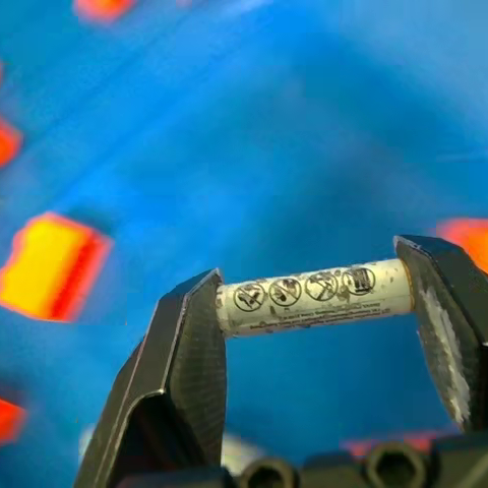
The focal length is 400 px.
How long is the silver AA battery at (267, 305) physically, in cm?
Approximately 4.5 cm.

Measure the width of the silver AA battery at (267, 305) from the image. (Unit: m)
roughly 0.013 m

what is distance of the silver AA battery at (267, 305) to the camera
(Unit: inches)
The camera is 3.7 in from the silver AA battery at (267, 305).

